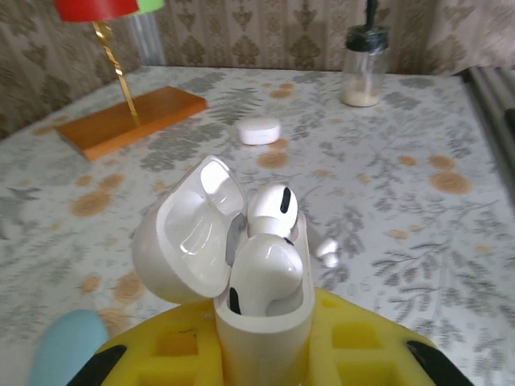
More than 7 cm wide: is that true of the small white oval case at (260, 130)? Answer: No
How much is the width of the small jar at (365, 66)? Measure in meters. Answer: About 0.064 m
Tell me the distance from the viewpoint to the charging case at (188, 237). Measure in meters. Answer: About 0.064 m
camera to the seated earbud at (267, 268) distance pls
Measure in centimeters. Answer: About 6.4 cm
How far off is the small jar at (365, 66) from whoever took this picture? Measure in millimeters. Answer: About 462 mm
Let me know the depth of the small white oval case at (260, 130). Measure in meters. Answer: About 0.416 m
